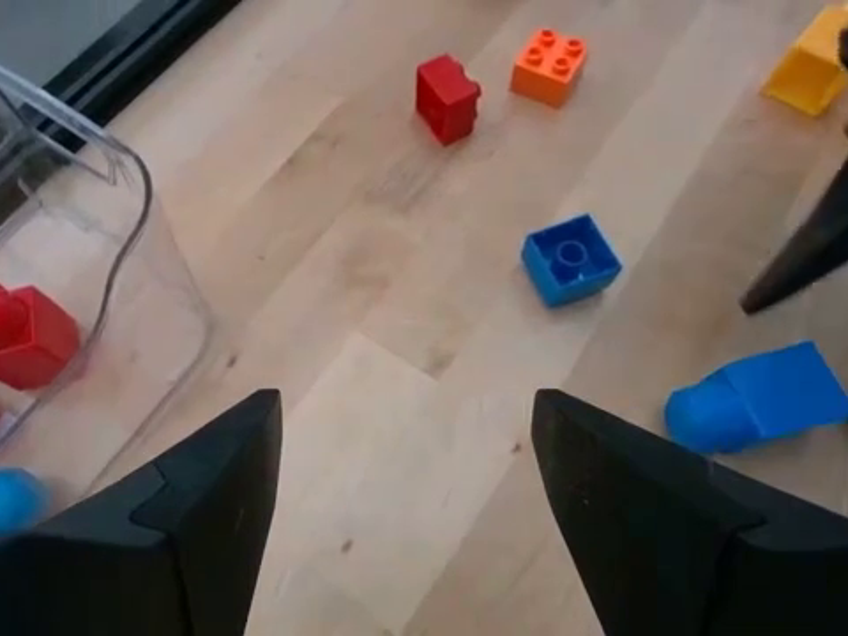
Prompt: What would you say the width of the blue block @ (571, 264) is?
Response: 3.6 cm

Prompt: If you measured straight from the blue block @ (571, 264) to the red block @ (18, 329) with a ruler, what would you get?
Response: 24.5 cm

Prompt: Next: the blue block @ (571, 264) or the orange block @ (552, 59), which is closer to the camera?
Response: the blue block

